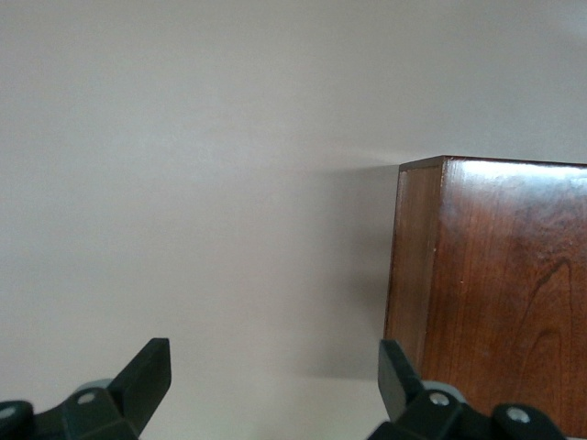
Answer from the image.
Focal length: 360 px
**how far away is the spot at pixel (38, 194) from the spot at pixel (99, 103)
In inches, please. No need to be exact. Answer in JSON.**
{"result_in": 8}

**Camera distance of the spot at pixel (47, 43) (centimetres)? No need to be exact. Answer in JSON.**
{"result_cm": 63}

